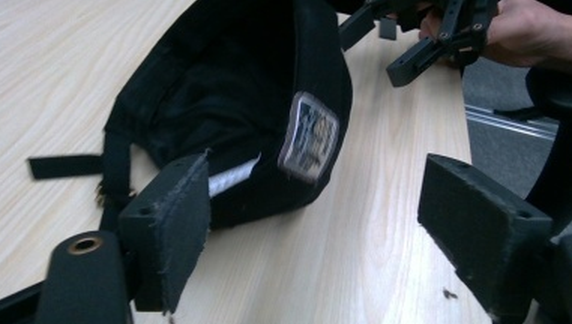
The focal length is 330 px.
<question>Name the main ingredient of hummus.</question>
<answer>Chickpeas</answer>
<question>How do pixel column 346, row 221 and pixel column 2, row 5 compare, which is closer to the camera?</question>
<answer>Pixel column 346, row 221</answer>
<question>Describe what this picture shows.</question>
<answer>A black cap lies on a light wooden table between the dark jaws of a gripper, with a hand and another black device near the top right.</answer>
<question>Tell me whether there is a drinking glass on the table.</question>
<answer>No, there isn't.</answer>
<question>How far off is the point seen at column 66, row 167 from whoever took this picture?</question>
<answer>Around 23.5 cm</answer>
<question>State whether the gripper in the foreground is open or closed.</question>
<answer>The gripper's jaws are open.</answer>
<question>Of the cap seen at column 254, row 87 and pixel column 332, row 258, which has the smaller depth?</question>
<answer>Pixel column 332, row 258</answer>
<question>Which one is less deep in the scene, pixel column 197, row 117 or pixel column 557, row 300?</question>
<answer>Pixel column 557, row 300</answer>
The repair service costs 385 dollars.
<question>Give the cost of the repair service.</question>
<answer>385 dollars</answer>
